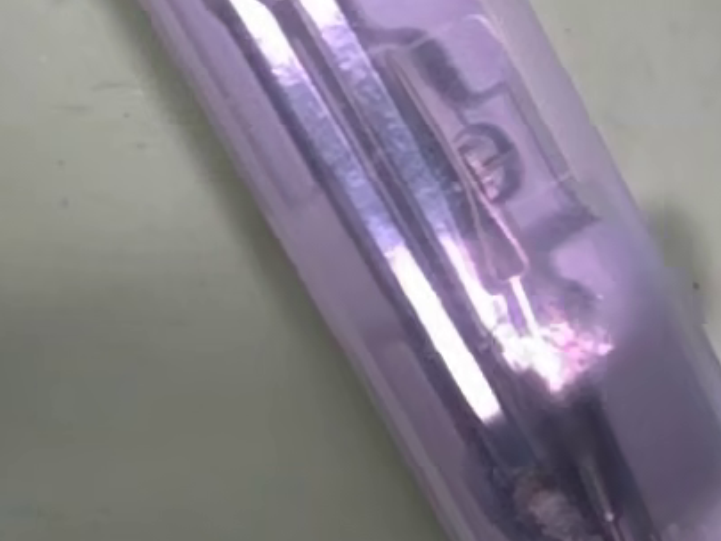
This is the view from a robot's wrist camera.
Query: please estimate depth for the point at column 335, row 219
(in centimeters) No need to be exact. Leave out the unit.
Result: 13
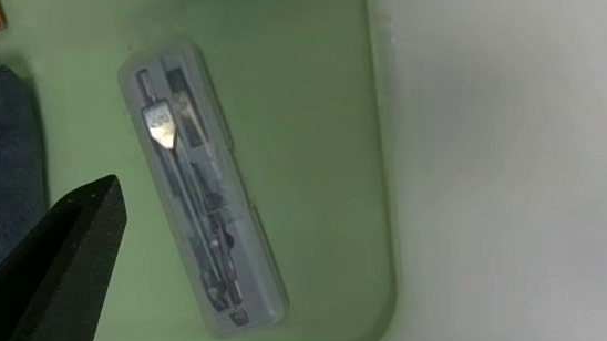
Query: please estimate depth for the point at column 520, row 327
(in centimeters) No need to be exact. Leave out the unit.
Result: 28
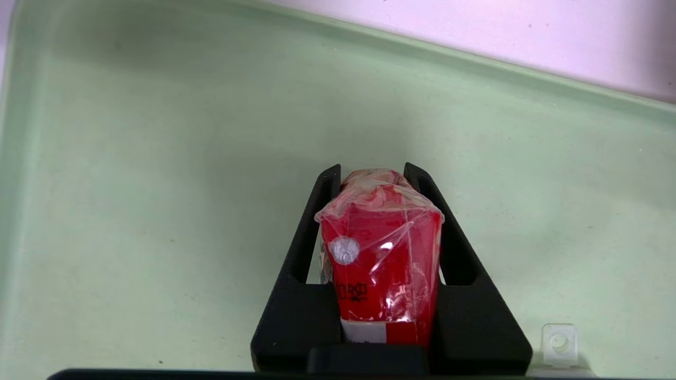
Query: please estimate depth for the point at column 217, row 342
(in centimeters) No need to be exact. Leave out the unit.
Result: 17
